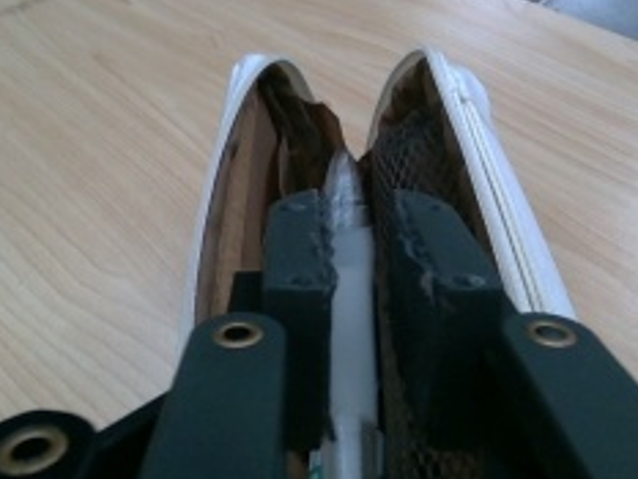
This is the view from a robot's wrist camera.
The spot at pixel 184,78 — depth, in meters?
0.346 m

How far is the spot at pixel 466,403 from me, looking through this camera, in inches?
3.1 in

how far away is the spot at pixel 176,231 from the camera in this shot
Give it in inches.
10.8 in

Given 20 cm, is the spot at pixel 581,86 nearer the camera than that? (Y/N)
N

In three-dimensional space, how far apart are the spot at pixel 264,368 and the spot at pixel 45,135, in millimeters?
294 mm

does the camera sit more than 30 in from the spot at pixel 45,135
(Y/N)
N

